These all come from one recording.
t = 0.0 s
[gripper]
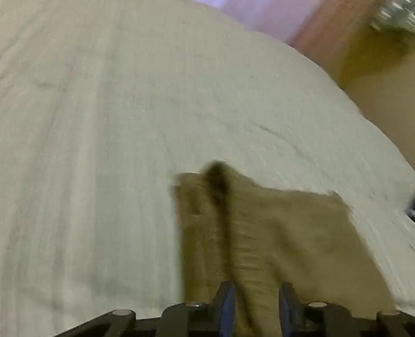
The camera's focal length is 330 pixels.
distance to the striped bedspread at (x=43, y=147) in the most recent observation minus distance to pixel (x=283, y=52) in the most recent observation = -98.0cm
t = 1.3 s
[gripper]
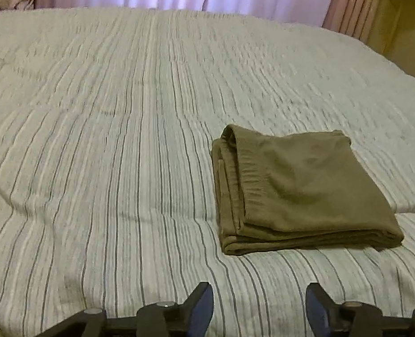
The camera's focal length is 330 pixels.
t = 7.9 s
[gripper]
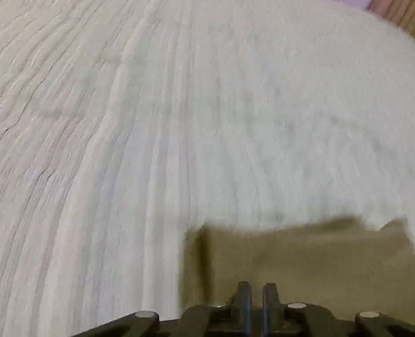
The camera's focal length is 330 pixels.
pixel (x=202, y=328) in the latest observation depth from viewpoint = 8.4cm
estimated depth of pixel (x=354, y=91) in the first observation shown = 224.2cm
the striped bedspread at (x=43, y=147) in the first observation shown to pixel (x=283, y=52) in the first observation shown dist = 115.1cm
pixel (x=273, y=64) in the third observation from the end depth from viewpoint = 98.4cm
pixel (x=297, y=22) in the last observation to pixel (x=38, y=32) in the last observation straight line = 58.0cm
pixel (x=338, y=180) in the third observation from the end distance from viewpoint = 56.6cm
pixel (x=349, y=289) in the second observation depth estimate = 25.9cm
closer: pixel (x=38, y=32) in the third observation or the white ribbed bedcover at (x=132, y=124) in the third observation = the white ribbed bedcover at (x=132, y=124) in the third observation
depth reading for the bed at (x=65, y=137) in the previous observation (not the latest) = 43.2cm
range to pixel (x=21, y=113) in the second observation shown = 48.1cm
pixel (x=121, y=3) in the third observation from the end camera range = 73.9cm
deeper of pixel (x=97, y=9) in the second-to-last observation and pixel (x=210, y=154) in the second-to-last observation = pixel (x=97, y=9) in the second-to-last observation
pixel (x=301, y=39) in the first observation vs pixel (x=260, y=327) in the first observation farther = pixel (x=301, y=39) in the first observation
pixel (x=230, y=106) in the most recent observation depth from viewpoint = 39.6cm
